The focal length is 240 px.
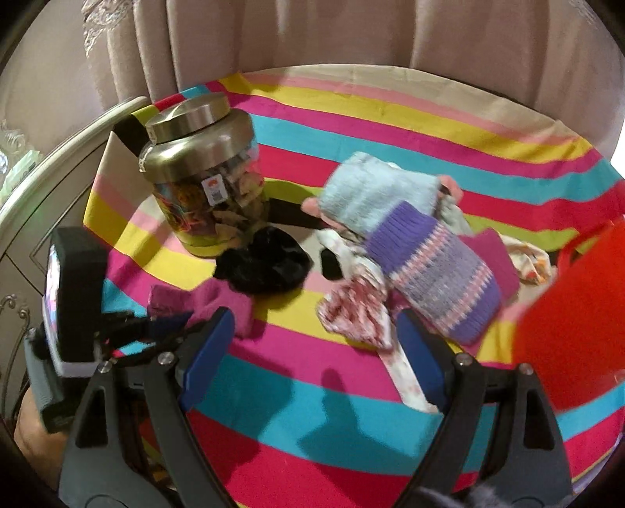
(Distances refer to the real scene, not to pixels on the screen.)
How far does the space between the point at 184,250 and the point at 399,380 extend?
287 millimetres

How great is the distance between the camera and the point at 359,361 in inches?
7.22

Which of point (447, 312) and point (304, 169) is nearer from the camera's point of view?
point (447, 312)

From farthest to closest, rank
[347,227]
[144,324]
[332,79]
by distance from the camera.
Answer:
[332,79], [347,227], [144,324]

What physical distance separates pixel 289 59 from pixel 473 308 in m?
0.508

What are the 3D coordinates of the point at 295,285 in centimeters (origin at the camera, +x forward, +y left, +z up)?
(23.7, 2.0, -4.2)

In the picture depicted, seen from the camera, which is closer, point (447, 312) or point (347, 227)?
point (447, 312)

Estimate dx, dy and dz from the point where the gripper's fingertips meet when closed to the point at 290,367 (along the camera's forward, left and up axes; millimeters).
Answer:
(55, 22, -69)

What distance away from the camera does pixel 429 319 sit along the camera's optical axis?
0.178 meters

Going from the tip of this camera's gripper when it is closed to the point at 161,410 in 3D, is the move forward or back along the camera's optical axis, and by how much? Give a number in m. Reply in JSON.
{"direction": "back", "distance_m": 0.083}

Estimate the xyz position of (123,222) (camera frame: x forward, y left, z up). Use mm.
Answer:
(266, 279, 30)

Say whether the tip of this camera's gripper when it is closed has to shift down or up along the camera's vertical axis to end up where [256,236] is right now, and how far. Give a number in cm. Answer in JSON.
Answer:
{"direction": "up", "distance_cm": 4.3}

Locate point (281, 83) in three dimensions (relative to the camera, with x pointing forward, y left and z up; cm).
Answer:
(41.0, 6.9, 32.5)

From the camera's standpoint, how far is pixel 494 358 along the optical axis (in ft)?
0.525

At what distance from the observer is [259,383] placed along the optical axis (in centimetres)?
17.4

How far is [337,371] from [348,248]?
110 mm

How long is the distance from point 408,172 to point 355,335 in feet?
0.539

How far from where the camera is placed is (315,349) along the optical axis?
7.63 inches

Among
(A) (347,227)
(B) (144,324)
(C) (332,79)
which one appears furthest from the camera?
(C) (332,79)

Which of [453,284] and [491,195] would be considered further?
[491,195]

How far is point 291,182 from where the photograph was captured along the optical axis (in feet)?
1.194

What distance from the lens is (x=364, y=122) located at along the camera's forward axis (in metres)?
0.401

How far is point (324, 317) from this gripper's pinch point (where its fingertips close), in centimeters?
4.1

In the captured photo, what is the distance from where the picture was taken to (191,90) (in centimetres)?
35.1

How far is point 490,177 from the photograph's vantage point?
0.344m

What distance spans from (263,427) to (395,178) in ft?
0.827

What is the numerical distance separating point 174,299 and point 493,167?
53.8 cm
